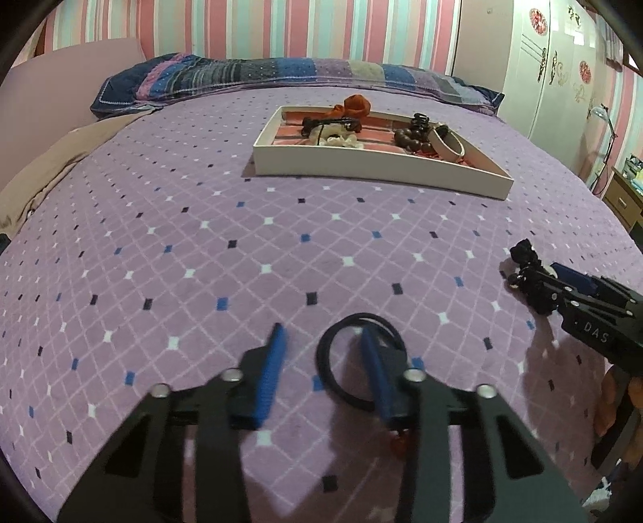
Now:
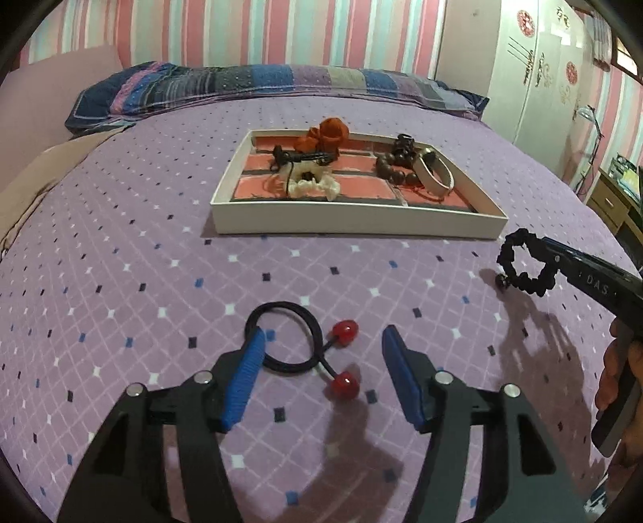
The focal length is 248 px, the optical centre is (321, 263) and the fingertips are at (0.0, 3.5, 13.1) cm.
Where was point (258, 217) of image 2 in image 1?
[294, 158]
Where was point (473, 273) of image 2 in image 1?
[482, 217]
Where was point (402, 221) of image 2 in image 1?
[419, 170]
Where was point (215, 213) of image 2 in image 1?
[256, 155]
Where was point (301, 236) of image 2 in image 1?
[331, 178]
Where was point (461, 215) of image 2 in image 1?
[471, 170]
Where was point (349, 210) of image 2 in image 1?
[374, 156]
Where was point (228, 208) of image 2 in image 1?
[268, 149]
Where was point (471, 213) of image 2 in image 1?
[480, 170]
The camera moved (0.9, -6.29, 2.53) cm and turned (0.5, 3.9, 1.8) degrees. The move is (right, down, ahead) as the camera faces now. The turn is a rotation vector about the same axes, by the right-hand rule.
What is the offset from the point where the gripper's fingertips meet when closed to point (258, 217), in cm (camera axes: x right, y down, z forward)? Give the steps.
Same point in image 1: (294, 158)
Lens distortion: too large to triangulate
Estimated depth ≈ 21.1 cm
Right of the camera ≈ -5.6 cm
Down from the camera ≈ -4.1 cm
From the fingertips = (right, down, depth) - fingertips = (-5.6, -4.1, 21.1) - (0.0, 3.5, 13.1) = (-5.6, -7.6, 8.0) cm
If I closed now, would that point be between the fingertips? no
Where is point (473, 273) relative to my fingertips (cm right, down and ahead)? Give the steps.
Same point in image 1: (482, 217)
Lens distortion: too large to triangulate
Estimated depth ≈ 21.1 cm
Right of the camera ≈ 15.0 cm
Down from the camera ≈ 1.0 cm
From the fingertips = (right, down, depth) - fingertips = (15.0, 1.0, 21.1) - (0.0, 3.5, 13.1) = (15.0, -2.5, 8.0) cm
If I closed now, would that point be between the fingertips? no
